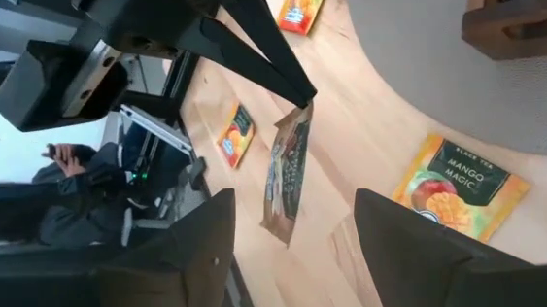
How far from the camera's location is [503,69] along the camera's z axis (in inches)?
7.64

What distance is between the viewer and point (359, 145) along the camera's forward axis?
0.906 ft

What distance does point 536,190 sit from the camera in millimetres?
178

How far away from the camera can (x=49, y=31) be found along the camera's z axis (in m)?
4.25

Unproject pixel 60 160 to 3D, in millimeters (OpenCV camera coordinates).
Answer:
(-1020, 35, 1482)

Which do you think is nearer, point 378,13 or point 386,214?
point 386,214

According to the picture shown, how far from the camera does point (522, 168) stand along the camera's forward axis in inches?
7.25

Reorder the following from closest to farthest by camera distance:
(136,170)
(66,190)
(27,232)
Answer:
(66,190) < (136,170) < (27,232)

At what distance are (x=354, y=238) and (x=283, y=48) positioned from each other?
202mm

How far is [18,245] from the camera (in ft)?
4.76

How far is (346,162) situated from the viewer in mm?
286

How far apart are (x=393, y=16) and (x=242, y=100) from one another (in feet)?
0.76

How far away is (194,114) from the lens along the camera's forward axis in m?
0.57

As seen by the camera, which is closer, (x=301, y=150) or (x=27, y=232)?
(x=301, y=150)

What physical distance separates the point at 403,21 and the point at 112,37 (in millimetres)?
222

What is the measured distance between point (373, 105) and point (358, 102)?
0.02 meters

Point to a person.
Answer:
(59, 223)

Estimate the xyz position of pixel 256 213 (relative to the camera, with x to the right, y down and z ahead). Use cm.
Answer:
(-2.1, 7.4, 39.0)

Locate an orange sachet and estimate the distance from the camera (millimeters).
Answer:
(461, 190), 206 millimeters
